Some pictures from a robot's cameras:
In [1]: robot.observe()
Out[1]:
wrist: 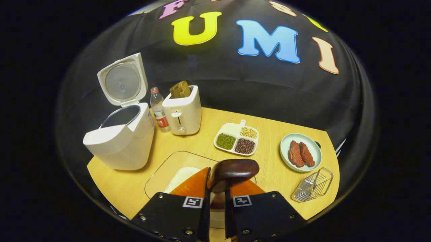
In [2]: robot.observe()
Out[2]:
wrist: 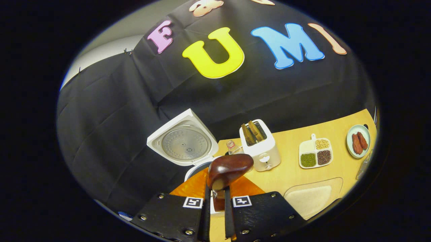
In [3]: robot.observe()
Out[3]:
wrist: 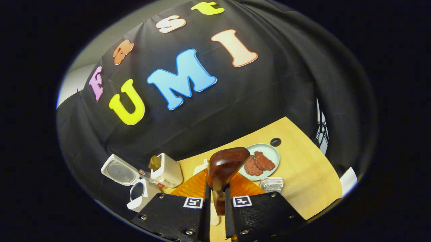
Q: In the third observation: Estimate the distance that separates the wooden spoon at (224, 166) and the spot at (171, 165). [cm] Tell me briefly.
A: Looks like 59.5 cm.
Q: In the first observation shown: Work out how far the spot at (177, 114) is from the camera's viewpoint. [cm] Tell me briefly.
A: It's about 35.2 cm away.
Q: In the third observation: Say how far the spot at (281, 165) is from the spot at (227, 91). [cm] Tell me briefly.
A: 49.3 cm or so.
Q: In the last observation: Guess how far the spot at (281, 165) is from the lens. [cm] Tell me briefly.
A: 34.7 cm.
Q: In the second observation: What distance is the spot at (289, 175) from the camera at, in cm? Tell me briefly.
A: The camera is 31.7 cm from the spot at (289, 175).
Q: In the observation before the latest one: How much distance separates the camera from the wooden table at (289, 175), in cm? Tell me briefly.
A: Its depth is about 31.5 cm.
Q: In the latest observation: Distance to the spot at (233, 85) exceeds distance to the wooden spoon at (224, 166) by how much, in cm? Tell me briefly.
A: I'd say 48.1 cm.
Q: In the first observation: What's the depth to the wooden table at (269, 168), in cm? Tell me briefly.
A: Its depth is about 28.9 cm.
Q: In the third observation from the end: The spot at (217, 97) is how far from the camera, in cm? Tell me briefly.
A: 62.9 cm.
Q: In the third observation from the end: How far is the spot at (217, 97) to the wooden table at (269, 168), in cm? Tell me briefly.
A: Around 50.9 cm.
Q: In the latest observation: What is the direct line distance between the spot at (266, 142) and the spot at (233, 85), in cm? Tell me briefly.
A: Looks like 38.5 cm.
